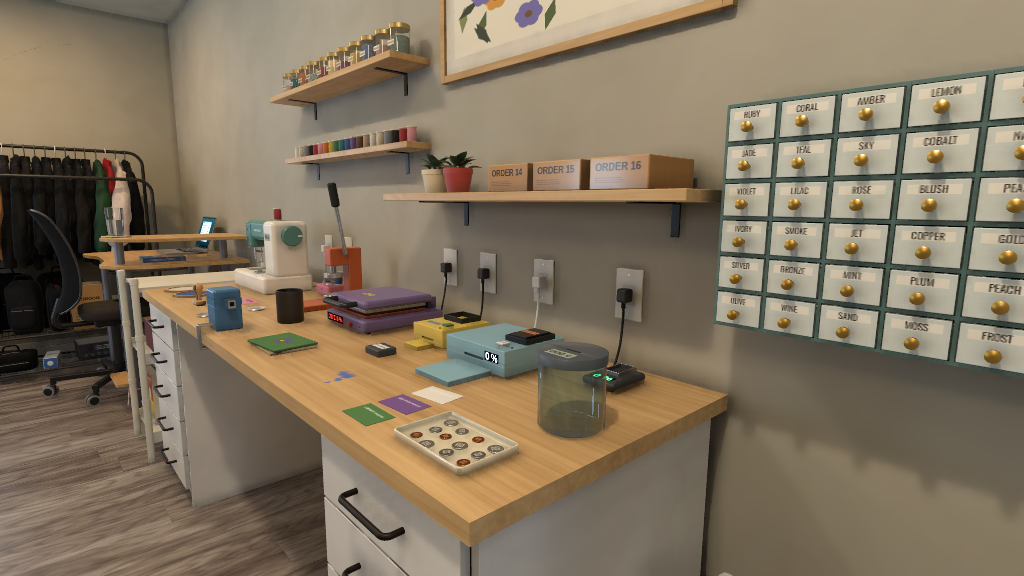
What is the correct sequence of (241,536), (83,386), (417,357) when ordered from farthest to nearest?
(83,386) > (241,536) > (417,357)

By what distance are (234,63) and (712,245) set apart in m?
2.991

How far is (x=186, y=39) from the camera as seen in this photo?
12.066ft

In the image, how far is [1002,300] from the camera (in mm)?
626

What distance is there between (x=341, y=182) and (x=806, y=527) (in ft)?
6.257

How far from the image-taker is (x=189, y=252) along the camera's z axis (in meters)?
3.299

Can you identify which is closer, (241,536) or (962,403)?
(962,403)

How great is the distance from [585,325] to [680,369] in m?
0.258

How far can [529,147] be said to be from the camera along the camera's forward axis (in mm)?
1356

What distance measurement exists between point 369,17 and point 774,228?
1630 mm

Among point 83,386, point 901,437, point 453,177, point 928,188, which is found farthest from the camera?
point 83,386

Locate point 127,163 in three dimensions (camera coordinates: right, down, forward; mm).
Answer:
(-2657, -860, 3692)

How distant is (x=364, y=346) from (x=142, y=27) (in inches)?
160.52

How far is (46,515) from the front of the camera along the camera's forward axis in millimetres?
1912

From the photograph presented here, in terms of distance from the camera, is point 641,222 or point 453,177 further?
point 453,177

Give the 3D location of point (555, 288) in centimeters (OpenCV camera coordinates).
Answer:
(10.9, 0.1, 133.7)

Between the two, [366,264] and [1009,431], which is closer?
[1009,431]

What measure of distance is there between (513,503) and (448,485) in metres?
0.090

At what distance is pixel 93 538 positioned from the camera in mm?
1784

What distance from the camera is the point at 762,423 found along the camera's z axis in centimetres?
98.5

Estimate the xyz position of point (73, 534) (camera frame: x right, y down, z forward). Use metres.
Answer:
(-1.481, 0.832, 1.804)

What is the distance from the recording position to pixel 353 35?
1963 millimetres

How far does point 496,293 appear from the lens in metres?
1.503
